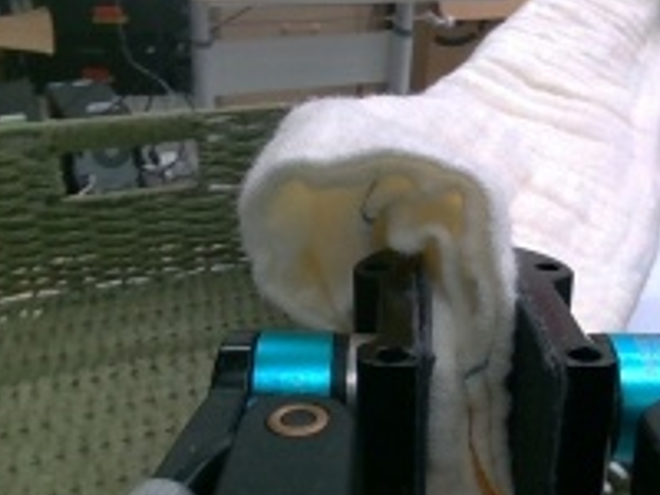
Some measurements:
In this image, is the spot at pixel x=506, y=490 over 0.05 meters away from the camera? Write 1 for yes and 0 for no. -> 1
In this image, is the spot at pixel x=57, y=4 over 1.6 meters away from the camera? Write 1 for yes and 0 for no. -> 1
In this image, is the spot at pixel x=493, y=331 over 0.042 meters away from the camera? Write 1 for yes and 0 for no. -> 1
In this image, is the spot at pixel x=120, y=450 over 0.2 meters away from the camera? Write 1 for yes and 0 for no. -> 1
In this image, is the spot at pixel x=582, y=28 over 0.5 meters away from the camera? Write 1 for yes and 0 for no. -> 0
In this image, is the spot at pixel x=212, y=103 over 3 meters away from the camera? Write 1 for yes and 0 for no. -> 0
